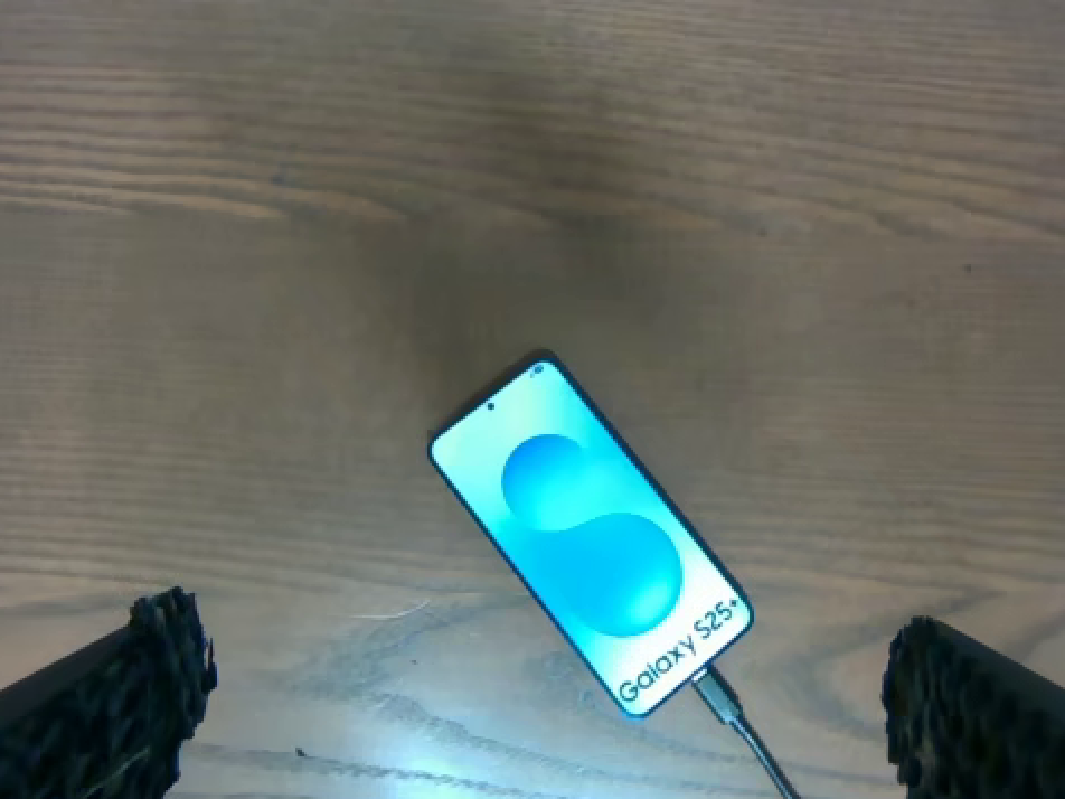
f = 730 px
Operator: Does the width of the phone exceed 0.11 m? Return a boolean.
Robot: false
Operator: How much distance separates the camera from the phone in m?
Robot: 0.328 m
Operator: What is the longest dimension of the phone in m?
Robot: 0.159 m
